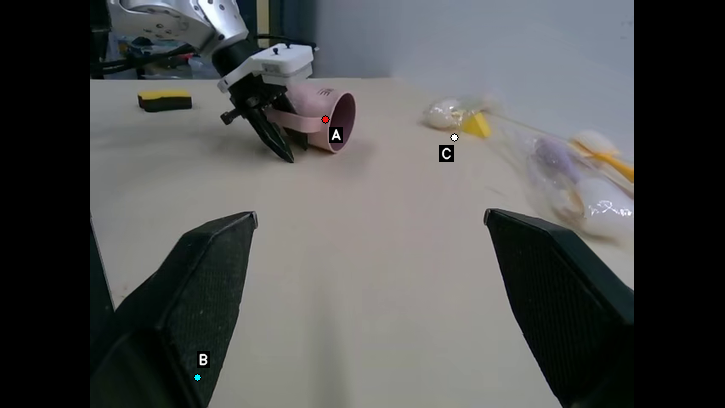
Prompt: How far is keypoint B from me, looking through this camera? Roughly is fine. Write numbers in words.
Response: sixty-two millimetres

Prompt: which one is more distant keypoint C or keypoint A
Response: keypoint C

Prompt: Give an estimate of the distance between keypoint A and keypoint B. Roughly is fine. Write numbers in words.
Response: three hundred fifty-four millimetres

